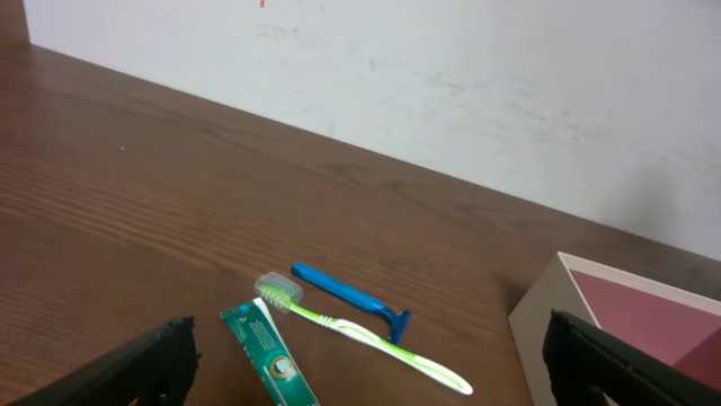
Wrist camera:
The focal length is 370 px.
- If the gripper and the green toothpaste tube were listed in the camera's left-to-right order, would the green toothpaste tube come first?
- Yes
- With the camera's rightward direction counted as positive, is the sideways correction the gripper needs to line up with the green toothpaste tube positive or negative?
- Negative
